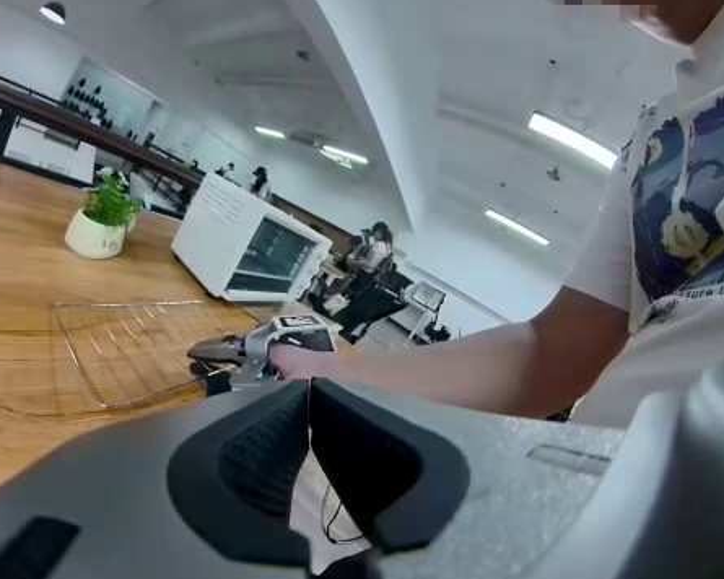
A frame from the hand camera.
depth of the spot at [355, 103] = 1.805m
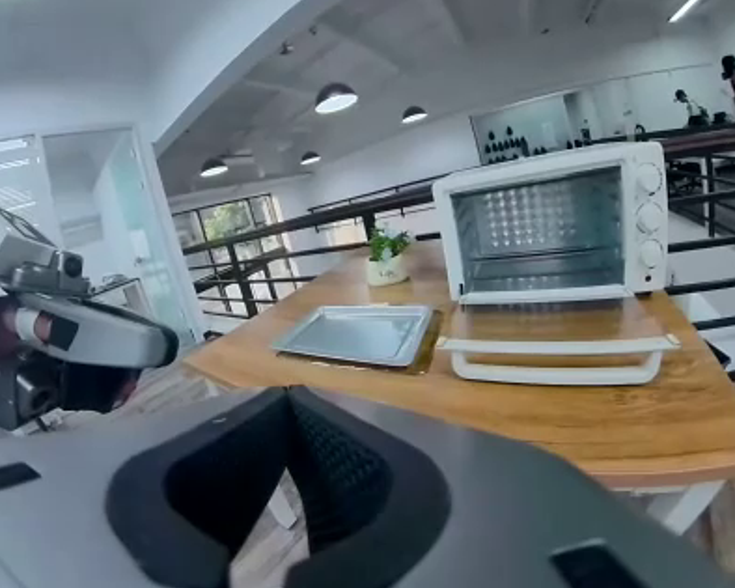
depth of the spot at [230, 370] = 0.570m
